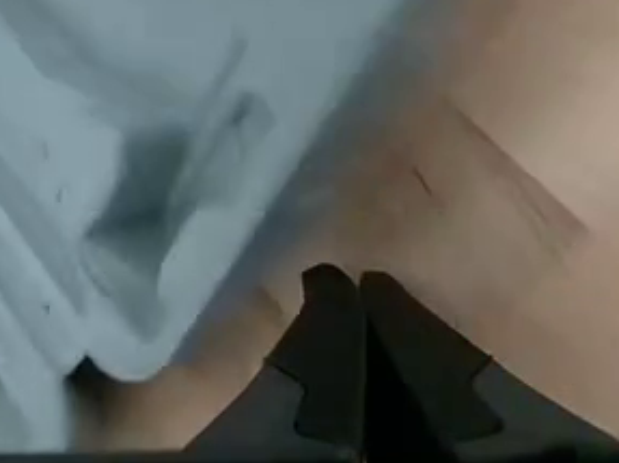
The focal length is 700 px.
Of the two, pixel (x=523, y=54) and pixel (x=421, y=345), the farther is pixel (x=523, y=54).
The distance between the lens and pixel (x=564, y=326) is 100 mm.
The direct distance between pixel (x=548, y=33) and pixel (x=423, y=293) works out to 43 mm.
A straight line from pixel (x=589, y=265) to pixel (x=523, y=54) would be 32 mm long.
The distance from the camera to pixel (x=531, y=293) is 101 mm.
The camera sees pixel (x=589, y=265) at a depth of 99 mm.
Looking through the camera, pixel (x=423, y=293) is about 109 mm away.
